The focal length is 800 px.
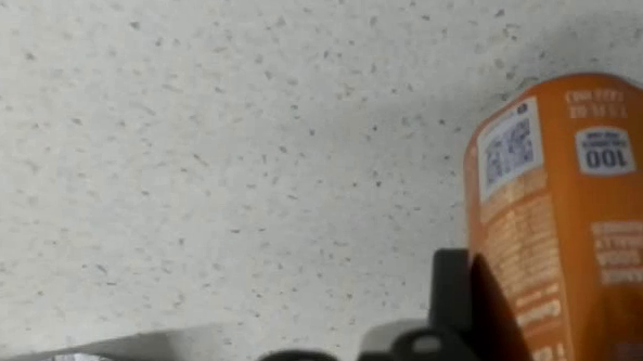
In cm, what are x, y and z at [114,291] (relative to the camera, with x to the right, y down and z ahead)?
(-7.9, 4.4, 32.8)

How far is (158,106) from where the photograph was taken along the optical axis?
27.0 cm

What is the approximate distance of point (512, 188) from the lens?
0.501 ft

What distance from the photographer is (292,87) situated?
0.260m

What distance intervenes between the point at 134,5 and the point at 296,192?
8.1cm

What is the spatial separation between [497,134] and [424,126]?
97mm

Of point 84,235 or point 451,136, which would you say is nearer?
point 451,136

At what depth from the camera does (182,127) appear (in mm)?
274

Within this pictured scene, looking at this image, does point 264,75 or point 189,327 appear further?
point 189,327

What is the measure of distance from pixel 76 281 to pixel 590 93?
9.09 inches

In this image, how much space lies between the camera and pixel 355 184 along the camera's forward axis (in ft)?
0.925

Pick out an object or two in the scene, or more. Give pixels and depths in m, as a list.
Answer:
- orange can (618, 257): 0.129 m

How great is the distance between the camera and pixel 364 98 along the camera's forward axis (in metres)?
0.259

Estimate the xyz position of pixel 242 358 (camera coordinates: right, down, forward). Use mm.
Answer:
(-33, 76, 349)

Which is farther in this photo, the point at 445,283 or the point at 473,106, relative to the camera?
the point at 473,106

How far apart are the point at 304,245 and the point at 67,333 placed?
0.112m

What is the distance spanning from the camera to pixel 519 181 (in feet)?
0.495

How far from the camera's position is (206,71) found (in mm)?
260
